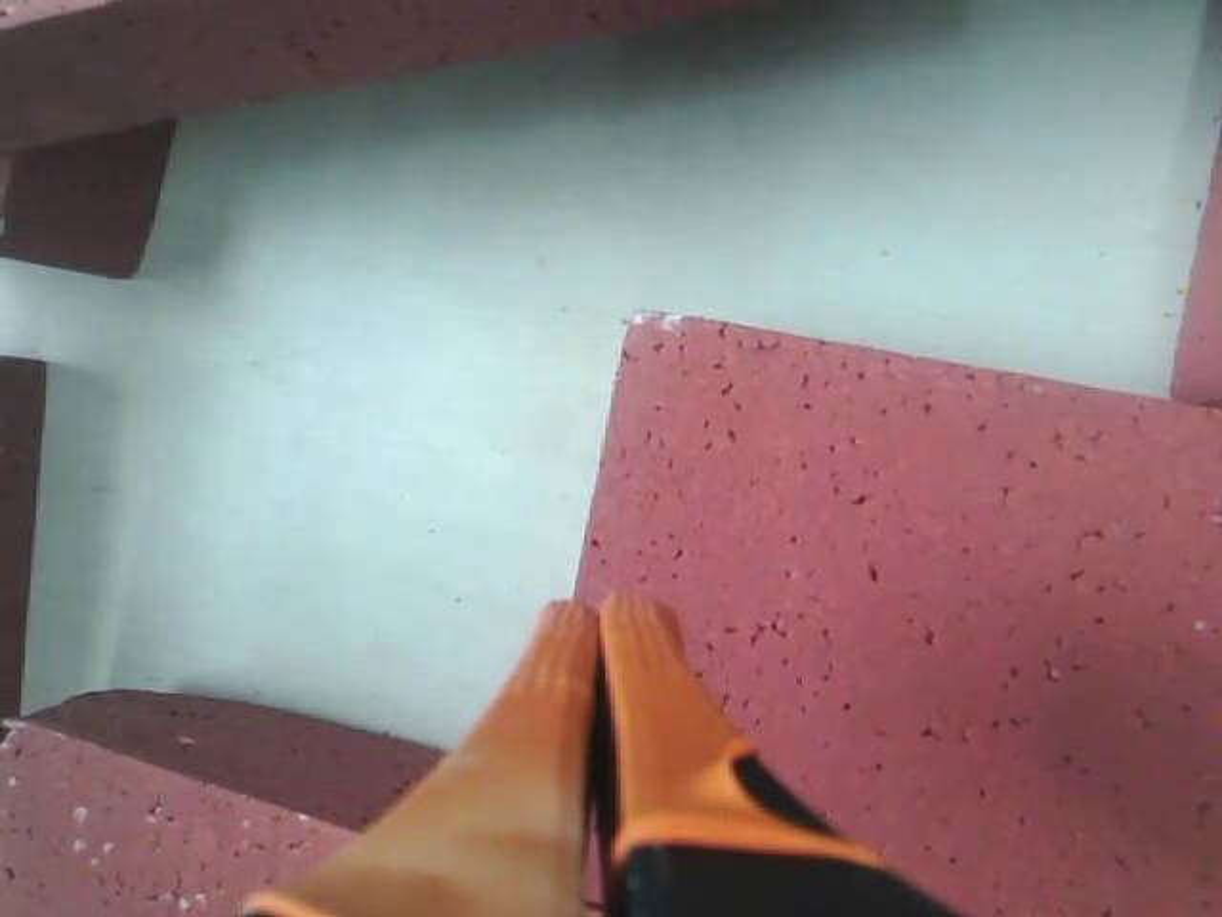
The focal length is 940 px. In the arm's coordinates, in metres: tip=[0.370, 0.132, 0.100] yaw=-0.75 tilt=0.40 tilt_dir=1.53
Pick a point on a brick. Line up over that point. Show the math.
Brick: at (940, 574)
Spot straight below the gripper: (690, 564)
Offset right in the image ≈ 0.047 m
Offset up in the image ≈ 0.001 m
Image right, in the arm's axes = (cos(yaw), sin(yaw)) = (cos(-0.75), sin(-0.75)) = (0.732, -0.682)
Image up, in the arm's axes = (-sin(yaw), cos(yaw)) = (0.682, 0.732)
Move = offset right × image right + offset up × image up = 0.047 × (0.732, -0.682) + 0.001 × (0.682, 0.732) = (0.035, -0.031) m
New position = tip + move = (0.370, 0.132) + (0.035, -0.031) = (0.405, 0.101) m
Length of the move = √(0.035² + (-0.031)²) = 0.047 m
Lined up to begin with (within 0.02 m)? 0.047 ≥ 0.02, so no
